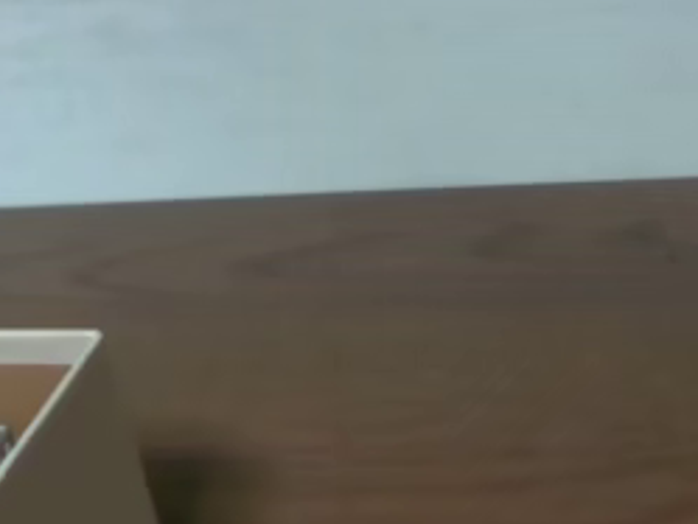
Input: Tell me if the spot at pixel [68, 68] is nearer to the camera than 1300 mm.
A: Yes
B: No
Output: A
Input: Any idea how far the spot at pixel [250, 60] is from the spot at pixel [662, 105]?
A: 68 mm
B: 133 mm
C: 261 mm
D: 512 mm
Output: C
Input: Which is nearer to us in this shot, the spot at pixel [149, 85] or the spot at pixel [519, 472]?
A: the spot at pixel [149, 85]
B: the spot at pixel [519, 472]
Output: B
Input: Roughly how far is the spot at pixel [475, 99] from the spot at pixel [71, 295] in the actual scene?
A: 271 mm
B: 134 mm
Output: A
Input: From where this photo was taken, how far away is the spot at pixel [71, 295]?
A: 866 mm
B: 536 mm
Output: B
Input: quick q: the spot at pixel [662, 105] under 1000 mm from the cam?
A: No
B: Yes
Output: B
